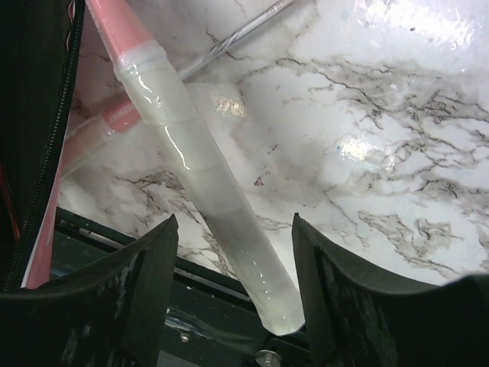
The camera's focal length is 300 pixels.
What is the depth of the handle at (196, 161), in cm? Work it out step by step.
Actual span: about 2.3 cm
Edge pixels: (175, 174), (218, 149)
Apparent span = sqrt((218 - 175)^2 + (174 - 149)^2) = 50 px
Distance from the camera = focal length * actual span / apparent span = 300 * 2.3 / 50 = 13.8 cm
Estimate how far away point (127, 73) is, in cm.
12.4
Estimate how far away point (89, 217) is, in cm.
29.2
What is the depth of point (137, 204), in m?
0.271
